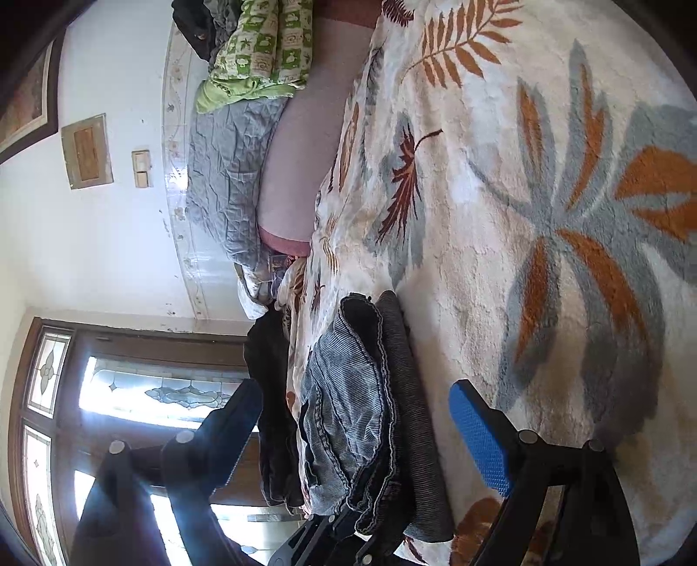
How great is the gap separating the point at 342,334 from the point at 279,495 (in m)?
0.736

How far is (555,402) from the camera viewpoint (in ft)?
0.249

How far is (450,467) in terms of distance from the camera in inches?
5.23

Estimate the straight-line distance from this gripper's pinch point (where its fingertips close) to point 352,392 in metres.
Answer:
0.073

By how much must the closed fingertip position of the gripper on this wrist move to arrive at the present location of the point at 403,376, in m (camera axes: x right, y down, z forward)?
(0.033, 0.010, 0.046)

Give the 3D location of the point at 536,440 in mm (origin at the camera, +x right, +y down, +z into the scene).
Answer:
(59, 43, 64)

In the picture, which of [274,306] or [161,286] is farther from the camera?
[161,286]

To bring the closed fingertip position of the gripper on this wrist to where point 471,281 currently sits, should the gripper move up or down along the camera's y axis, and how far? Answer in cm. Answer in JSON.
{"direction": "up", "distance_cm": 5.0}

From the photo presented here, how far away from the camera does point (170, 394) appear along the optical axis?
1.200 metres

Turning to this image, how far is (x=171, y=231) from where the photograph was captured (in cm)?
95.9

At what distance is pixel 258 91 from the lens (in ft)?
1.287

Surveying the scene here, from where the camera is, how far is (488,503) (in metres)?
0.098

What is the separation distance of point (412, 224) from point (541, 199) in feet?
0.398

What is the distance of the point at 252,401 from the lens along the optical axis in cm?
9.9

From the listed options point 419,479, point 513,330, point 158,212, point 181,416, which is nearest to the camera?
point 513,330

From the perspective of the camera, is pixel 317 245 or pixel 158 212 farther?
pixel 158 212

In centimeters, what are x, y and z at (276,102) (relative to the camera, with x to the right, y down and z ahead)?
(-16.5, -44.2, 43.5)

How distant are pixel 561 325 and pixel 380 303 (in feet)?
0.498

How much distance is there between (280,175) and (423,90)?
519 millimetres

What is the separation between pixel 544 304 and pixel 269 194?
28.19 inches

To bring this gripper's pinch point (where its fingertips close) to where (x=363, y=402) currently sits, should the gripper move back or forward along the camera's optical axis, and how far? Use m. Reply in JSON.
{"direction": "forward", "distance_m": 0.057}

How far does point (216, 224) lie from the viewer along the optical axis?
28.58 inches

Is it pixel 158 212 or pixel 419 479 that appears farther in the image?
pixel 158 212

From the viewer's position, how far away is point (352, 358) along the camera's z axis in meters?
0.197

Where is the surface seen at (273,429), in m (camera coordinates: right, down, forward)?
(-0.248, 0.381, 0.751)

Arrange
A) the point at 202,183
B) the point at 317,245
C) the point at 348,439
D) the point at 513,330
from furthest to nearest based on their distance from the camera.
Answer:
the point at 202,183 > the point at 317,245 > the point at 348,439 > the point at 513,330

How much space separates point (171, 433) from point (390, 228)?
4.826ft
